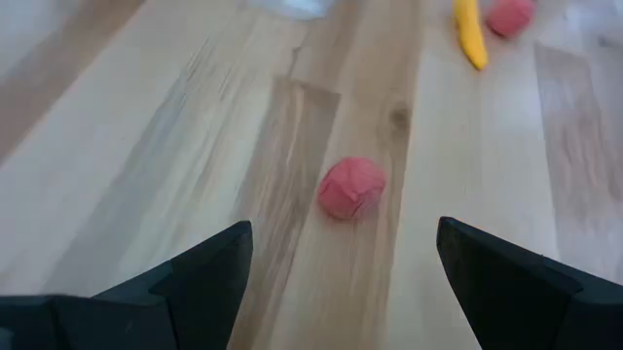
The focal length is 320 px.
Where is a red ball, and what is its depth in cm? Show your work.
Location: (351, 188)
Edges: (337, 219), (364, 157)
Apparent size = √((364 − 337)² + (219 − 157)²) = 68 px
Real size ≈ 3.0 cm
Distance from the camera = focal length × real size / apparent size = 320 × 3.0 / 68 = 14.1 cm
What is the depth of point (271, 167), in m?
0.156
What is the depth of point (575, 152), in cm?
19.8
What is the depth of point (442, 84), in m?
0.204
